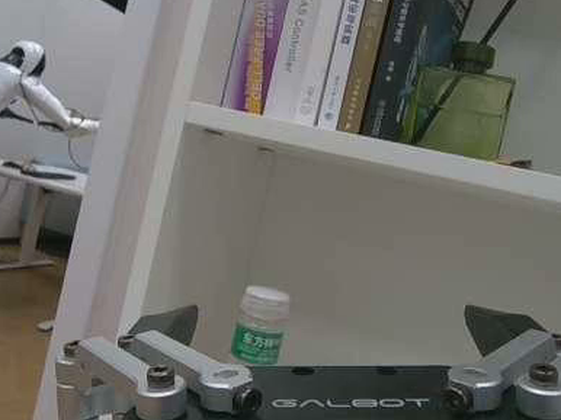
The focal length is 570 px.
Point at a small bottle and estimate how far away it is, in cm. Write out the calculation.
Position in the image: (263, 307)
Edges: (238, 322), (283, 332)
Size in the image = sqrt((283 - 238)^2 + (332 - 322)^2) = 46 px
True size: about 3.9 cm
Distance = focal length * true size / size in the image = 570 * 3.9 / 46 = 48.3 cm
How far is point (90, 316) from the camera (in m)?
0.771
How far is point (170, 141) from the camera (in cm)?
48.0
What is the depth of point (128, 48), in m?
0.767
